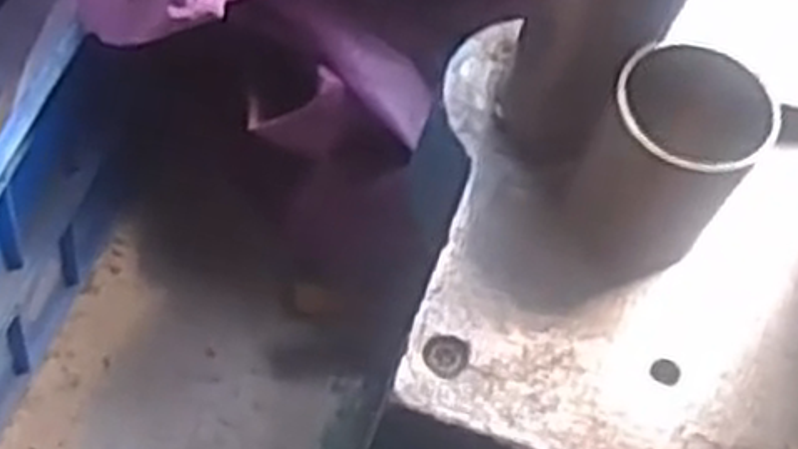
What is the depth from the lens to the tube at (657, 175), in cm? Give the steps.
Edge pixels: (736, 58), (584, 250)
True span across the line of sight ≈ 11.2 cm
Apparent span = √((736 - 584)² + (250 - 58)²) = 245 px
Focal length ≈ 1220 px
Distance = focal length · true span / apparent span = 1220 · 11.2 / 245 = 55.8 cm
